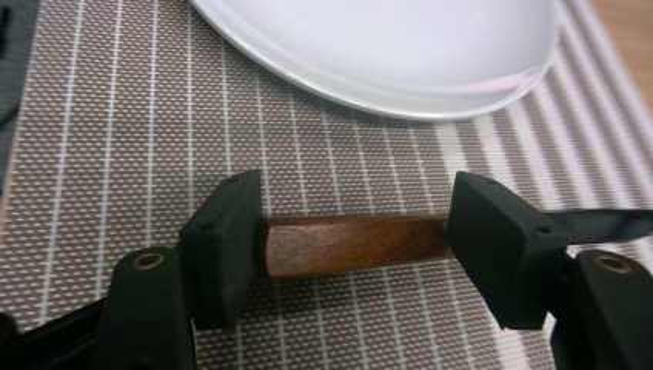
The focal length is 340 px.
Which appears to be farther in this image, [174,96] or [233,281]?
[174,96]

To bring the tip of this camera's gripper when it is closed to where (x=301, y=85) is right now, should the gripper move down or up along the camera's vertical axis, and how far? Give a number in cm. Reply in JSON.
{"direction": "up", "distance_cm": 4.3}

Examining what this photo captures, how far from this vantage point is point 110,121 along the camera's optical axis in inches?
4.51

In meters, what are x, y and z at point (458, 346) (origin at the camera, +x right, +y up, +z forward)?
(0.046, -0.056, 0.117)

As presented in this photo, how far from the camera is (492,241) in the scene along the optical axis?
0.262ft

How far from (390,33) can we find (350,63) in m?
0.033

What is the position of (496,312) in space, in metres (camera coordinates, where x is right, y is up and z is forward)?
(0.040, -0.030, 0.079)

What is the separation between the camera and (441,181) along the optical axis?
0.140 metres

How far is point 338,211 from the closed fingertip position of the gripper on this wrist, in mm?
12

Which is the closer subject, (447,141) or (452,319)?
(452,319)

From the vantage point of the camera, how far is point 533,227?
0.070m

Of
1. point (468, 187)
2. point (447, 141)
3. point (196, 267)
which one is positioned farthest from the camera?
point (447, 141)

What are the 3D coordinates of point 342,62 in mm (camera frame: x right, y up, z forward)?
(7, 53, 143)

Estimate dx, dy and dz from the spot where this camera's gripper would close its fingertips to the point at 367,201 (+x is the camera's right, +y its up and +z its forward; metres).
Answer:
(0.006, 0.001, 0.015)

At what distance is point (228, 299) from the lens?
2.74 inches

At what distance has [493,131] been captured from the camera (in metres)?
0.159

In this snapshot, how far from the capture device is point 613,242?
14.9 centimetres

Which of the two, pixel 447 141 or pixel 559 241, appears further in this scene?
pixel 447 141

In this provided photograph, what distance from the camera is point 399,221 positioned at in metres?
0.111

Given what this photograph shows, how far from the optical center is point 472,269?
0.088m

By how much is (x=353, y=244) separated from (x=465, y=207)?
0.035m

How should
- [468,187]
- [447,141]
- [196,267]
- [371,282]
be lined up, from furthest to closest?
[447,141] > [371,282] > [468,187] > [196,267]

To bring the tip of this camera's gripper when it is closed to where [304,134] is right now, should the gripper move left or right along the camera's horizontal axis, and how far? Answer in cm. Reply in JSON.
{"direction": "left", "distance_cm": 1.8}

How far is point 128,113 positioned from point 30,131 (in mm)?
29

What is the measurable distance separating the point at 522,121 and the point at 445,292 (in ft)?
0.328

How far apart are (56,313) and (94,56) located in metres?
0.089
